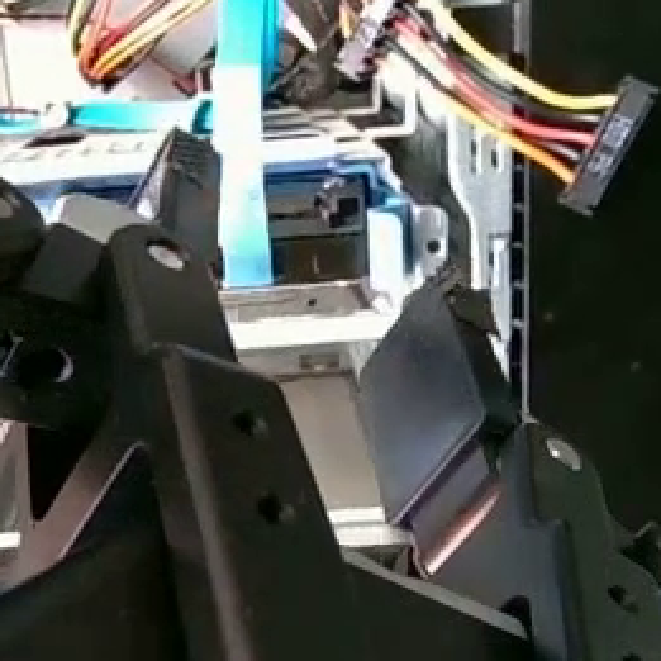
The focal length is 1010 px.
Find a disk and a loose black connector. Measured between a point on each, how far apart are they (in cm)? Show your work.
Disk: at (315, 229), depth ≈ 21.9 cm
Loose black connector: at (609, 153), depth ≈ 17.9 cm
Gap in the image plane ≈ 5.0 cm
Depth gap = 21.9 − 17.9 = 4.0 cm
Distance = √(gap in the image plane² + depth gap²) = √(5.0² + 4.0²) = 6.4 cm
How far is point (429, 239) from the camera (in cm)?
21.5
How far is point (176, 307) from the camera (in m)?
0.107
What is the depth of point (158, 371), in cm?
9.3
